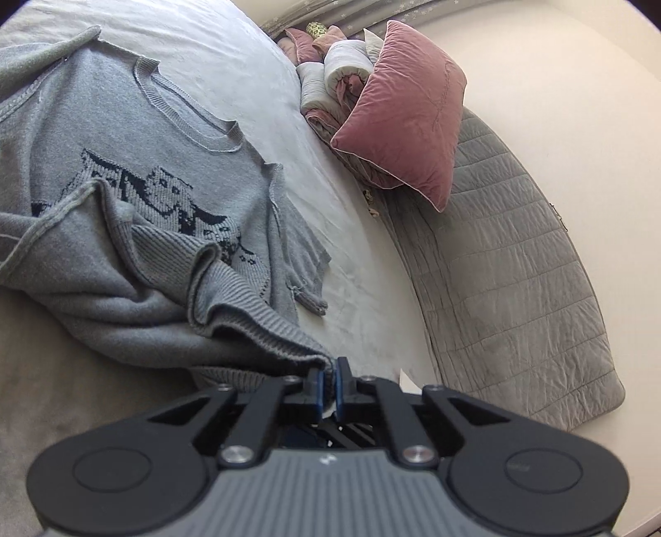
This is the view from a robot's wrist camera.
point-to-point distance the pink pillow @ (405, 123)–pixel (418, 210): 38 centimetres
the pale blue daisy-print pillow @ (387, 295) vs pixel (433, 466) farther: no pale blue daisy-print pillow in view
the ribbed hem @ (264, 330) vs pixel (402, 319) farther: pixel (402, 319)
